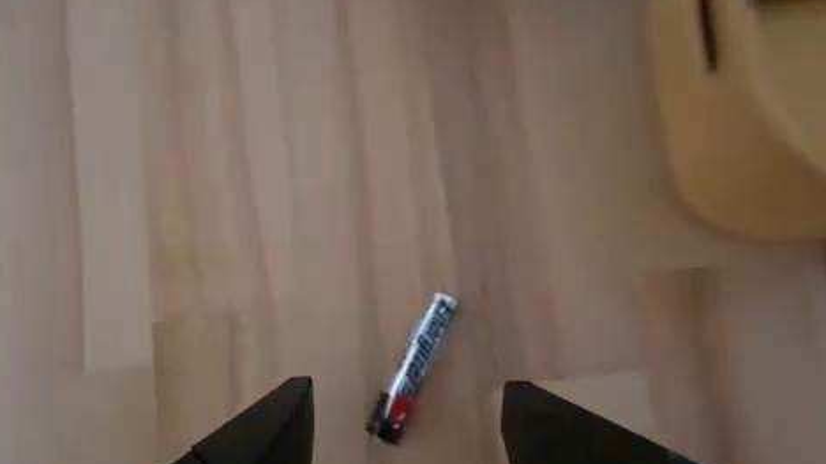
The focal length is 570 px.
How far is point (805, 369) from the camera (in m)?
0.146
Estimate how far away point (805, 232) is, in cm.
13.4
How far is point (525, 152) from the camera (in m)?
0.164
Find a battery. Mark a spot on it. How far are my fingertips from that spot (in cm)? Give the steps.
Where the fingertips would meet: at (406, 403), depth ~ 11.0 cm
Battery: at (397, 396), depth ~ 15.2 cm
Forward = object depth - fingertip depth = 15.2 - 11.0 = 4.2 cm
Right of the fingertips ~ 0.2 cm
Down from the fingertips ~ 0.5 cm
Distance = sqrt(forward**2 + right**2 + down**2) = sqrt(4.2**2 + 0.2**2 + 0.5**2) = 4.2 cm
